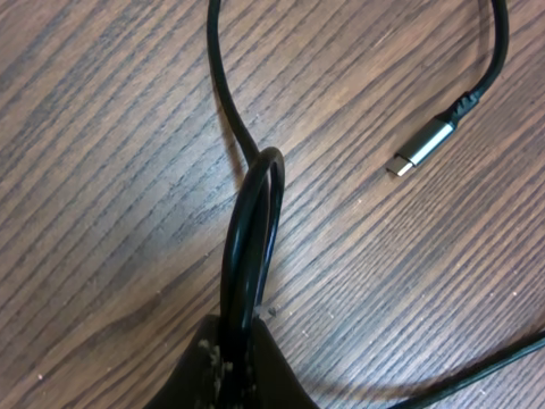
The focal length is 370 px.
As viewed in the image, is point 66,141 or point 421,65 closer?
point 66,141

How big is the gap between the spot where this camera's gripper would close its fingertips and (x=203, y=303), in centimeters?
5.5

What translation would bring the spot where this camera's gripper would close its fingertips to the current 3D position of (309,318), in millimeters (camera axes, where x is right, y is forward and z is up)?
(24, 57, -12)

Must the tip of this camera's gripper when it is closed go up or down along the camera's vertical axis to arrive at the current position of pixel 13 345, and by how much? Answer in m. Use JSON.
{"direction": "down", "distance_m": 0.022}

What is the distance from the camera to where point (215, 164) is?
0.504 feet

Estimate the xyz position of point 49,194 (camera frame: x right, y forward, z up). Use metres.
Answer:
(-0.091, 0.143, 0.004)

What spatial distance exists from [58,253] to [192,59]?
99mm

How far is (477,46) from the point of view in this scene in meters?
0.18

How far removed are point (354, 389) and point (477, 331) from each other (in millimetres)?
57

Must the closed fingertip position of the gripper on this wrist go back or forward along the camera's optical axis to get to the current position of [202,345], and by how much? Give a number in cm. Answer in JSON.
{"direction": "back", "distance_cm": 2.1}

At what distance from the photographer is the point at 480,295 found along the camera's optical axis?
0.16m

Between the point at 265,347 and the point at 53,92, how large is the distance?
13.9cm

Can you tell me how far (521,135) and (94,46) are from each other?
0.631 ft

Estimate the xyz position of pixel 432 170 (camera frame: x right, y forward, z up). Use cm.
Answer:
(6.9, 16.6, 1.5)

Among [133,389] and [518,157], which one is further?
[518,157]

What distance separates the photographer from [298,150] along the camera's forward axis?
0.522ft

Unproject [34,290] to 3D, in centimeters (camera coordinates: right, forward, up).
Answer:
(-9.5, 13.8, -3.4)

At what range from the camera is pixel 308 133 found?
16.0cm

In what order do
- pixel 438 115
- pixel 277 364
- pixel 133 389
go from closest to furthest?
pixel 277 364, pixel 133 389, pixel 438 115

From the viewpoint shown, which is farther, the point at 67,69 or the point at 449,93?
the point at 449,93

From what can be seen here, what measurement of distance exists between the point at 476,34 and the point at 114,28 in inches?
6.43

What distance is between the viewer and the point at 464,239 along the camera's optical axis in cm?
16.4

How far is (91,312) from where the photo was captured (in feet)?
0.46

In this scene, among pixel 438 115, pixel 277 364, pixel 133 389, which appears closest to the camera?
pixel 277 364

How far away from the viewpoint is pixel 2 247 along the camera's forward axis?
13.8 centimetres

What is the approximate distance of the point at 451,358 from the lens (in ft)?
0.52
